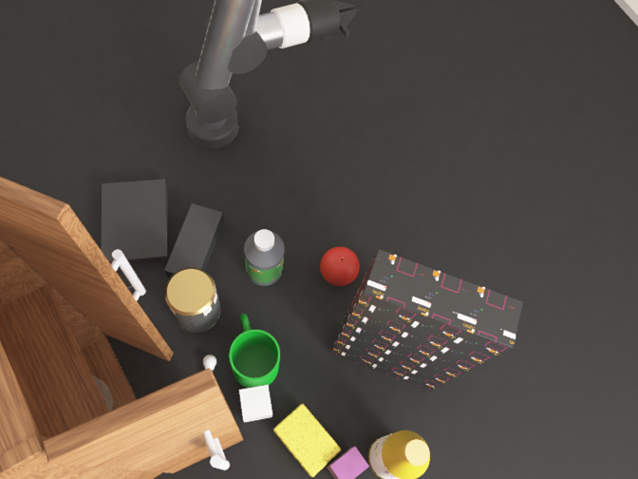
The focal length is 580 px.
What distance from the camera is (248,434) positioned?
2.854ft

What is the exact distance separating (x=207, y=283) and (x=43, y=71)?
0.583m

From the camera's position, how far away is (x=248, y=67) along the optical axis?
36.57 inches

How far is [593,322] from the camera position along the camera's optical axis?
3.250 ft

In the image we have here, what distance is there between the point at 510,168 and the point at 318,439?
2.016 feet

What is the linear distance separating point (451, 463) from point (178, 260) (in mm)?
531

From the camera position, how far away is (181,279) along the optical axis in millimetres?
840

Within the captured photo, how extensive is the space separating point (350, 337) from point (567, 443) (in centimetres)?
40.3

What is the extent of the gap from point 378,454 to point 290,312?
268mm

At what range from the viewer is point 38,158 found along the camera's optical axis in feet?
3.334

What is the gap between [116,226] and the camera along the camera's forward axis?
37.56 inches

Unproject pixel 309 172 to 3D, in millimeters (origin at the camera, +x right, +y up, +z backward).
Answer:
(-19, 123, -1054)

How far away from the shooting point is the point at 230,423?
1.938 ft

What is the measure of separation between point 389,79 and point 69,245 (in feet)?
2.739

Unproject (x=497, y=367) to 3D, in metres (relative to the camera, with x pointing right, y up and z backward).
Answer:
(0.290, -0.209, -0.945)

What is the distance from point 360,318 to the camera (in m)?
0.713

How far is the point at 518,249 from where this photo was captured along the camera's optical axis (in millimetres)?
1031

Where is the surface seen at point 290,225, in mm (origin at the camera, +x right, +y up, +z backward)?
(-51, 24, -1009)
